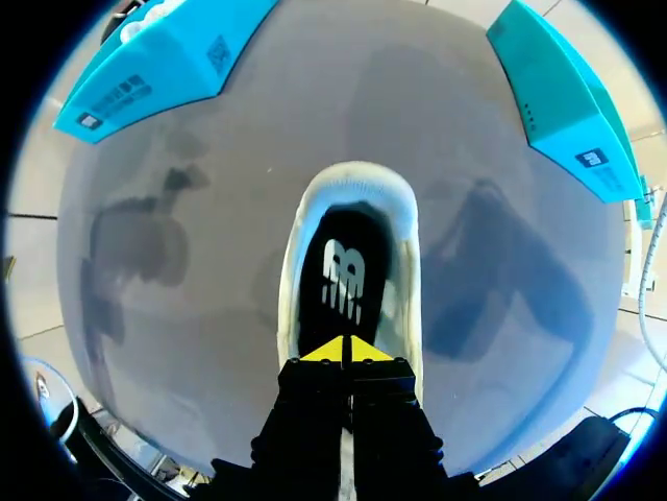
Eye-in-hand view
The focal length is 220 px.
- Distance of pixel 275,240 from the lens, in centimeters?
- Pixel 275,240 sits about 18.5 centimeters away.
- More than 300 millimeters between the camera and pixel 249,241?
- no
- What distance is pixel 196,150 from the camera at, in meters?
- I'd say 0.175 meters.
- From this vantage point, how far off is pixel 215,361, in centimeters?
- It's about 18.6 centimeters away.
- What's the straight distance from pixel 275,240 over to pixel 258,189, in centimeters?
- Estimated: 5.0 centimeters.
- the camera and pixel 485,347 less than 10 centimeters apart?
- no
